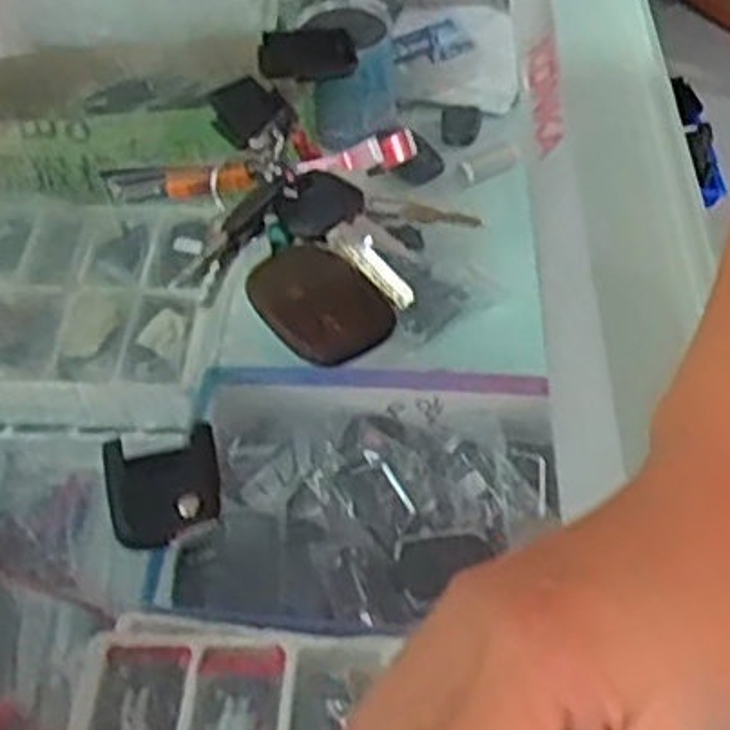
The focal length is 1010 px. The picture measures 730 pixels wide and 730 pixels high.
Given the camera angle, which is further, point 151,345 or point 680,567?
point 151,345

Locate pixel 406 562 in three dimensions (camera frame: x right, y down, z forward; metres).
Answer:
(0.024, 0.114, 0.585)

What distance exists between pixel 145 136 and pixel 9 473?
0.843 feet

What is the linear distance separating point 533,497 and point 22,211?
16.65 inches

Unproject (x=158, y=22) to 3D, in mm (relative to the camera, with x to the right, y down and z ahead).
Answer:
(-174, -289, 854)

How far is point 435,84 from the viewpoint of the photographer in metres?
0.90

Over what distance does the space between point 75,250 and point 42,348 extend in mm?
80

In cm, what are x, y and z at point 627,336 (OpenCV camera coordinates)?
(9.8, -1.1, 37.4)

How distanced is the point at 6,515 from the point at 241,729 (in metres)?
0.23

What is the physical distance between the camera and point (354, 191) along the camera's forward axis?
392 mm

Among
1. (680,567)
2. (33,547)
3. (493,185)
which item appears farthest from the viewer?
(493,185)

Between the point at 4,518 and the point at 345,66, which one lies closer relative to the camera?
the point at 345,66

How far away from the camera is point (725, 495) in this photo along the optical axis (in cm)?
22.2

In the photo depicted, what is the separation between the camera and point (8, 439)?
2.209 feet

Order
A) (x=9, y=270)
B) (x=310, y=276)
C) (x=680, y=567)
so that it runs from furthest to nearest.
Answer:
1. (x=9, y=270)
2. (x=310, y=276)
3. (x=680, y=567)

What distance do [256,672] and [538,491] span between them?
213 millimetres

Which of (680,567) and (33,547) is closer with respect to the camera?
(680,567)

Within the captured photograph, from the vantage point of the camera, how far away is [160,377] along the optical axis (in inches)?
25.81

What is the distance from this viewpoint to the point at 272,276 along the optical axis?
1.199 feet

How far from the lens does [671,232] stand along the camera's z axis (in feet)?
1.34

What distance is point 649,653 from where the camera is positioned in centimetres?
20.3

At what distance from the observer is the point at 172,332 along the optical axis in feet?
2.21
